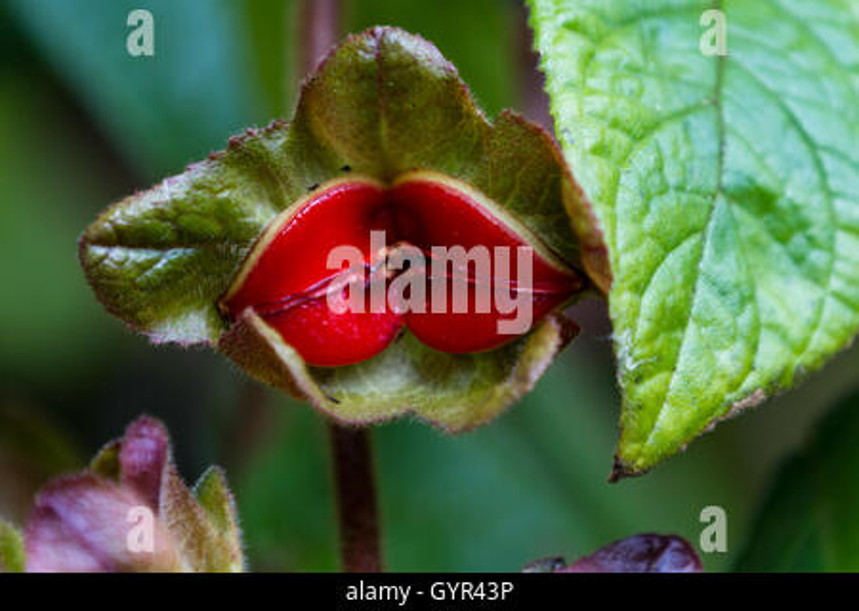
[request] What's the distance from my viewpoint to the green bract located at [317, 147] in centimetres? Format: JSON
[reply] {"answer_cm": 12.1}
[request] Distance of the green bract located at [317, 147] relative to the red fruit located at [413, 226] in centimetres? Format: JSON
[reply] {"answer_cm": 0.8}
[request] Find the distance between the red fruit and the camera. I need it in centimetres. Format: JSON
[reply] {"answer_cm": 12.2}
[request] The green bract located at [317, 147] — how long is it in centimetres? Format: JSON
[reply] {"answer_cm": 3.0}
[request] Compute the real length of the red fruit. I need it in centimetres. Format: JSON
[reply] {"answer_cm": 2.1}
